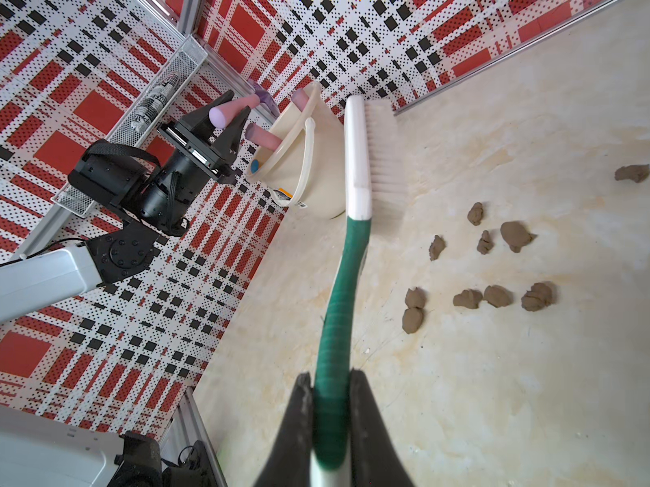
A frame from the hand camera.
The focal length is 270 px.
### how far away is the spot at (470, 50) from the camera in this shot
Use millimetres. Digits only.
497

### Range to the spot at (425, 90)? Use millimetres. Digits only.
600

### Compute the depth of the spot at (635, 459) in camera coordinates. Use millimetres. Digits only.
160

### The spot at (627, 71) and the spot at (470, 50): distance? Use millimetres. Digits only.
285

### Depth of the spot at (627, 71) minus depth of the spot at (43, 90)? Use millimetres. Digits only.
-286

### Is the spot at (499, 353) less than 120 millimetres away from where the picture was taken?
No.

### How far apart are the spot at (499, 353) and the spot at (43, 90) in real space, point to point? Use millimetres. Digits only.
881

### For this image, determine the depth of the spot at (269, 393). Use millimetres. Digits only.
452

